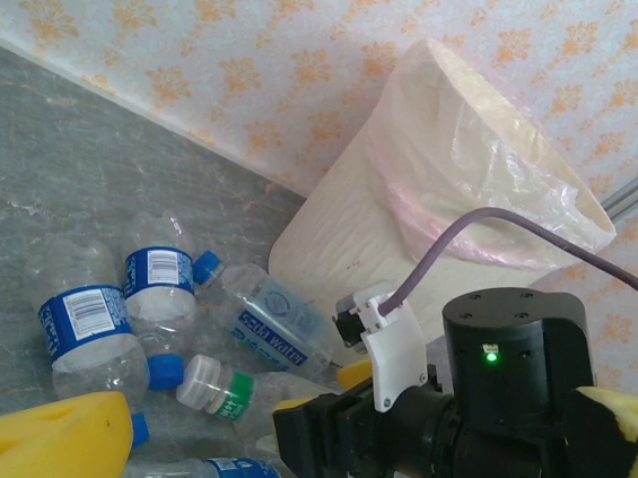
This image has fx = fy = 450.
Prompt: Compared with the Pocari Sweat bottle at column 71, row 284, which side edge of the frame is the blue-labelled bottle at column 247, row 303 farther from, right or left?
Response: left

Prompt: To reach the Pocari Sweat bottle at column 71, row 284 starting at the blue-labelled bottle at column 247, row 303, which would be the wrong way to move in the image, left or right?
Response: right

